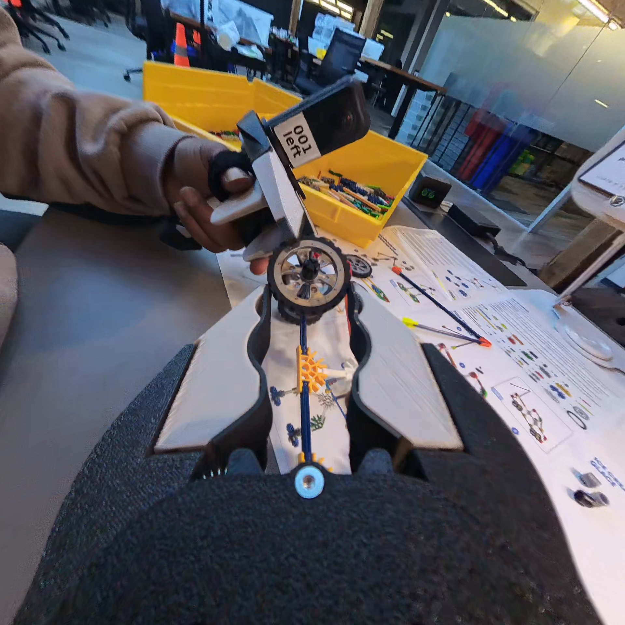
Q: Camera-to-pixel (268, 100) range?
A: 598 mm
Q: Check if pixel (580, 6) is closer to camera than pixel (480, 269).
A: No
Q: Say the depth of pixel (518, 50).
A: 3565 mm
